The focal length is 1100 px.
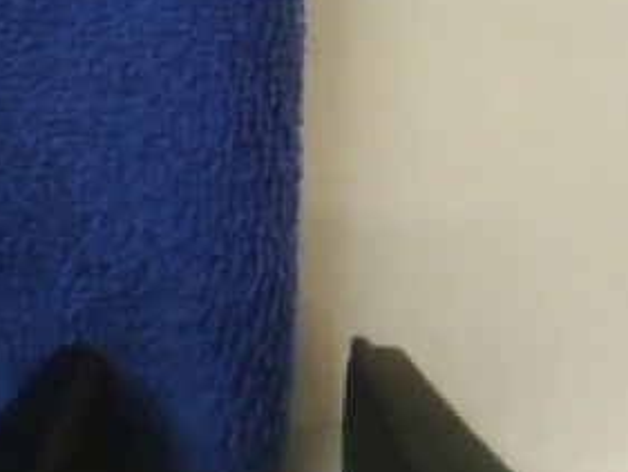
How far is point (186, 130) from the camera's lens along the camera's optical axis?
0.395ft

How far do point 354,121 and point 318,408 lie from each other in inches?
1.35

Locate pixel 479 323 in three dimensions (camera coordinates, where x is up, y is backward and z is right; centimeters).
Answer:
(-1.0, -13.5, 1.9)

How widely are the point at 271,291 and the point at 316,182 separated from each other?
1.6 cm

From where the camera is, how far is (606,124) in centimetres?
13.5

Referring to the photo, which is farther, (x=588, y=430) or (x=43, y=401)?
(x=588, y=430)

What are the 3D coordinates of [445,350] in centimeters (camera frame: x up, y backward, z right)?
(-1.3, -13.5, 1.5)

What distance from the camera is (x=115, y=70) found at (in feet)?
0.40

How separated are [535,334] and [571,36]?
0.04 m

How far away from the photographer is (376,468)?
0.10m

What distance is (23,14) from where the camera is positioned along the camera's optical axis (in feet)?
0.40

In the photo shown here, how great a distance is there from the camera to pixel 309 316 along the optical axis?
0.436ft

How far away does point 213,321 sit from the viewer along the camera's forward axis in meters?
0.12

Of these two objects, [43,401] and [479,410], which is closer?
[43,401]

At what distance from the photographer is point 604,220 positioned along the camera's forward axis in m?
0.14

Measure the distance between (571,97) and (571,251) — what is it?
1.8 centimetres

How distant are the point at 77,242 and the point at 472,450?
0.05 m

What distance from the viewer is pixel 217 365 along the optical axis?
0.12 m

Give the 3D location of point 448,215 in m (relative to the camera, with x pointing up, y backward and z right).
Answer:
(0.003, -0.133, 0.016)

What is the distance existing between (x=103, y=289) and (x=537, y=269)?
5.2 cm
